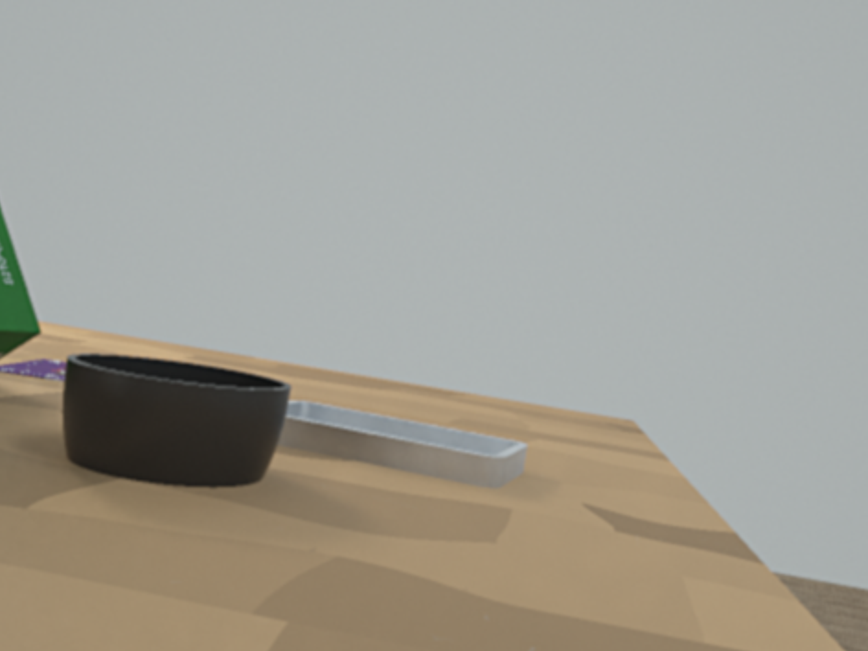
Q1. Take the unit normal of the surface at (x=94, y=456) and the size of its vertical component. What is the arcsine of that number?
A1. 16 degrees

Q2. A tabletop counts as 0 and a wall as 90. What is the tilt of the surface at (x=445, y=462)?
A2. 90 degrees

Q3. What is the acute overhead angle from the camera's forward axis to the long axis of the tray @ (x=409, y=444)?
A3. 75 degrees

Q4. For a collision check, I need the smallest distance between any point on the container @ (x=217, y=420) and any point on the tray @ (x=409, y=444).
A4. 0.044 m

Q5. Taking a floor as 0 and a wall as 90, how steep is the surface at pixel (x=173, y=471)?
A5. 74 degrees

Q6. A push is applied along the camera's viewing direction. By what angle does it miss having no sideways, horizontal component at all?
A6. 89 degrees

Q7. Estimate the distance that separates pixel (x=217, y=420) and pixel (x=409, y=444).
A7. 0.108 m

